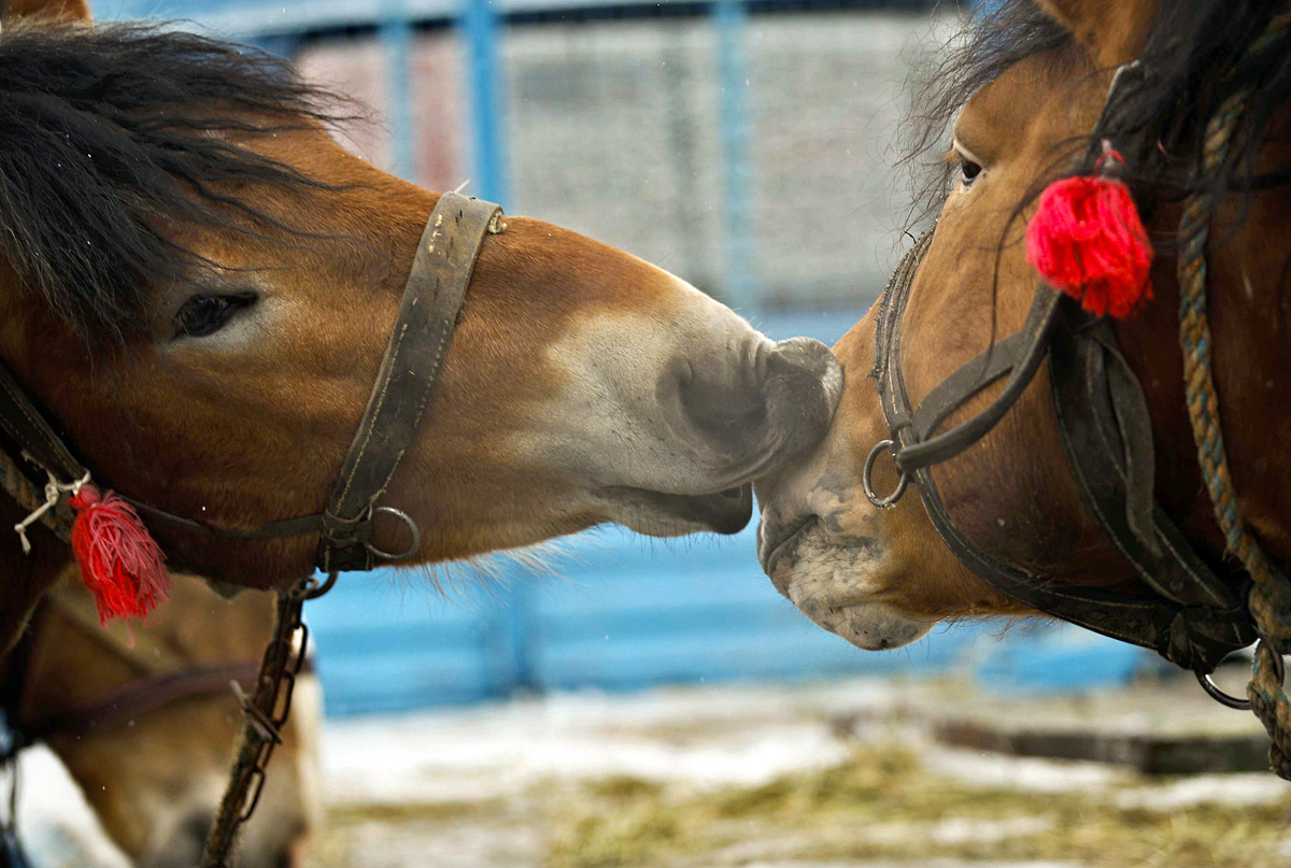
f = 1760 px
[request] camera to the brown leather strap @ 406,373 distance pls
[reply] Approximately 123.0 centimeters.
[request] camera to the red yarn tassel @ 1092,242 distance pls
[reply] Approximately 102.3 centimeters.
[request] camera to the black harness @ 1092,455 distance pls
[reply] Approximately 108.3 centimeters.
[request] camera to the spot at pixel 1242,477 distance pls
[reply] Approximately 105.5 centimeters.
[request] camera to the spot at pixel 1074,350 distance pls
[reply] Approximately 108.1 centimeters.
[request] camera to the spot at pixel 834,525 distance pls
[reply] Approximately 122.5 centimeters.
